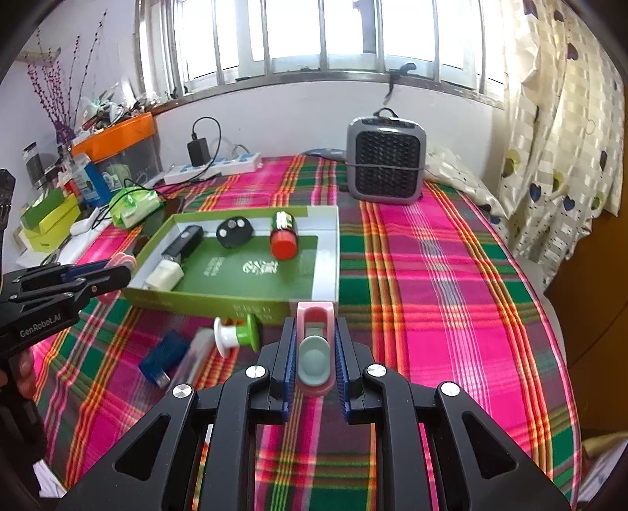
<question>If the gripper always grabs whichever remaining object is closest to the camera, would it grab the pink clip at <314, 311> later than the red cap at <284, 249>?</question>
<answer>No.</answer>
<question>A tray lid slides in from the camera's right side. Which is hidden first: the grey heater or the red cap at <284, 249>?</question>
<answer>The grey heater.</answer>
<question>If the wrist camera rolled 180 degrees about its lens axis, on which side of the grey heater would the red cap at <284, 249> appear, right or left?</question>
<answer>Right.</answer>
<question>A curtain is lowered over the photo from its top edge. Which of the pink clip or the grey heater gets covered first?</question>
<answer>The grey heater.</answer>
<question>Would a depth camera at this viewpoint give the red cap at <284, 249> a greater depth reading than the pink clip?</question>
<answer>Yes.</answer>
